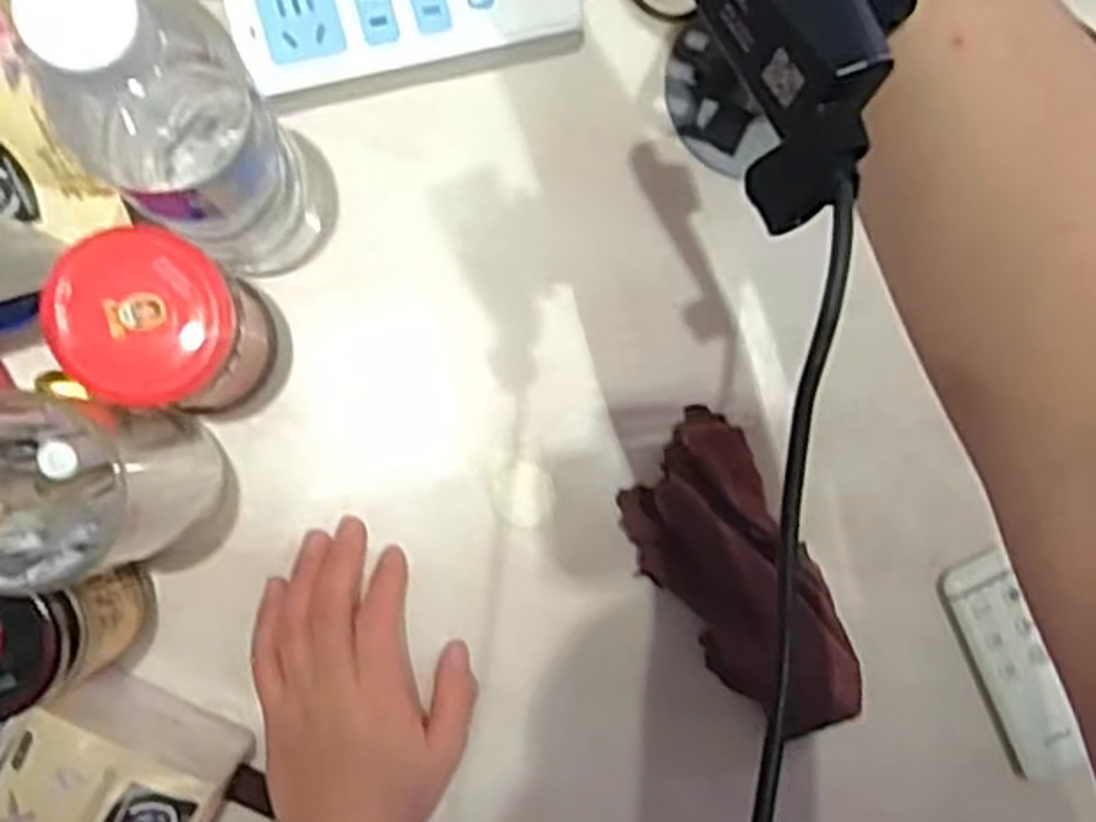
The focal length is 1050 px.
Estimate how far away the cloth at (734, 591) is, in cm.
53.2
